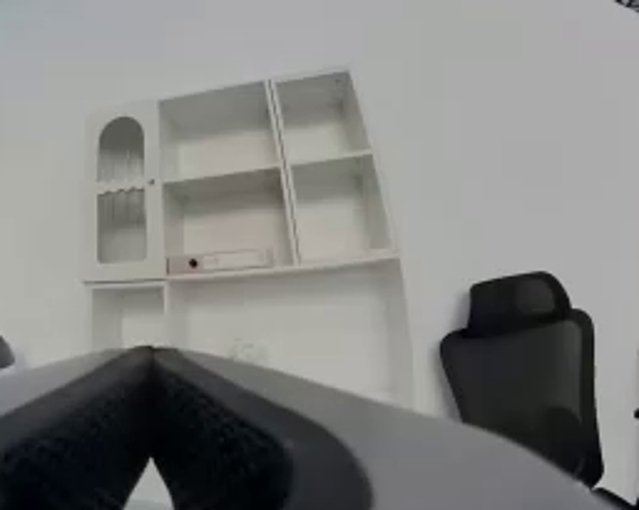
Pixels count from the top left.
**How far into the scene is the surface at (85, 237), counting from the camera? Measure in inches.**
43.0

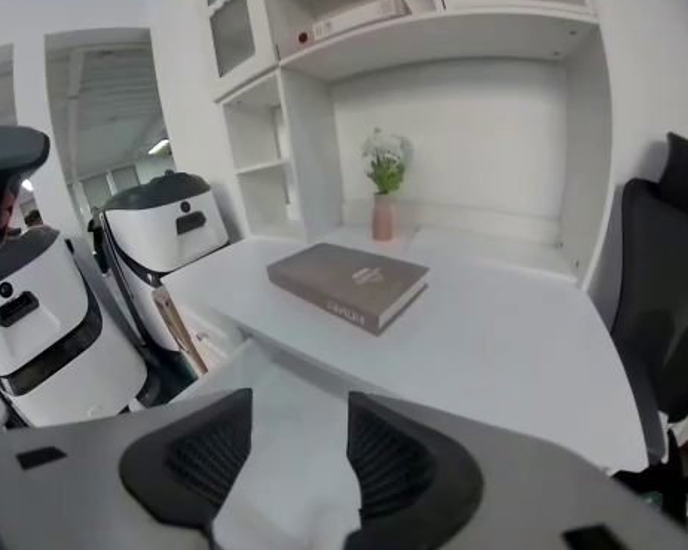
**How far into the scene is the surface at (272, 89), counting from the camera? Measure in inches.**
22.4

